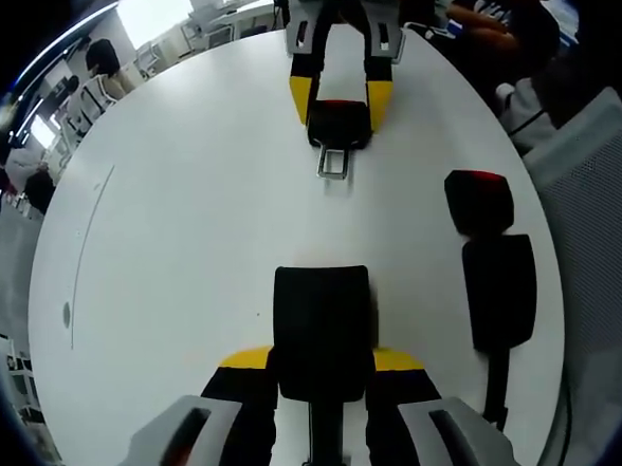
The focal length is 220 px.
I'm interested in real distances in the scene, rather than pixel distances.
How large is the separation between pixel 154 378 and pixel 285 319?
0.144 m

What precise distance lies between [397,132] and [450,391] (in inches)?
8.39

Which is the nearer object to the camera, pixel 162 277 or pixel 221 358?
pixel 221 358

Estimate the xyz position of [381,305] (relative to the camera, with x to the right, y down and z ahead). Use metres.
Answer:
(0.043, 0.045, 0.128)

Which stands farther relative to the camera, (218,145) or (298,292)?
(218,145)

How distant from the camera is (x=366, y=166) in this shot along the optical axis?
0.555 feet

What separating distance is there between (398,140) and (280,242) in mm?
135

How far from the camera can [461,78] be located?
0.733 feet

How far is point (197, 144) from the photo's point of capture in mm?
214

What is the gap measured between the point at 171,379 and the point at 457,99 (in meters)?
0.413

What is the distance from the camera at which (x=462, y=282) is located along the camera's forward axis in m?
0.124

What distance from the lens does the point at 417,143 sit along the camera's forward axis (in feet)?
0.571

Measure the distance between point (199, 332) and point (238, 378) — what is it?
8.7 centimetres

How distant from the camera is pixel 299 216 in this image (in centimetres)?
15.9

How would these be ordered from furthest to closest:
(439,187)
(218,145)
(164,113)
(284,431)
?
(164,113) > (218,145) > (439,187) > (284,431)

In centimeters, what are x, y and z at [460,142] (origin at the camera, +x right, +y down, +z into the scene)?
(14.5, -9.1, 17.1)

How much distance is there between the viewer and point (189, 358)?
12.8cm

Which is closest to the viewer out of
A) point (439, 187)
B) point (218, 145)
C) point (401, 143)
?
point (439, 187)

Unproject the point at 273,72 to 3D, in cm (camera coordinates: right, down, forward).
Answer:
(-5.6, -23.2, 26.0)

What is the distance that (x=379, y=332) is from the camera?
12.1 centimetres

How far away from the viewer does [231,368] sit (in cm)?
7.4

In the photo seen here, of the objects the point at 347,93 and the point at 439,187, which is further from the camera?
the point at 347,93

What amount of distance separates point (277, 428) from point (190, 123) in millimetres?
331
